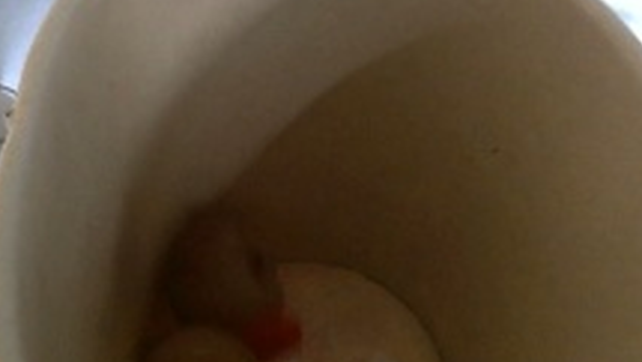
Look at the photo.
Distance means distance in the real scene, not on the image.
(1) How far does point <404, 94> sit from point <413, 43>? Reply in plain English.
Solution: Approximately 0.5in.
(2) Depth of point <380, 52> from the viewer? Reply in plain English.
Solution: Looks like 4.1in.
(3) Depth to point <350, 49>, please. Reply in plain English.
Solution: 4.1in, roughly.
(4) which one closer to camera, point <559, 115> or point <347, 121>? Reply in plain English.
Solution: Point <559, 115> is nearer.
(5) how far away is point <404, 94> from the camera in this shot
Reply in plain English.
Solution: Looks like 4.3in.
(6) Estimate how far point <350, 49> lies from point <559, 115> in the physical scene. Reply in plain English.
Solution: It comes to 1.3in.
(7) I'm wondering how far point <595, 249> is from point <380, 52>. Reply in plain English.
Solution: Roughly 1.6in in a straight line.
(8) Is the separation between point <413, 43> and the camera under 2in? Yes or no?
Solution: no
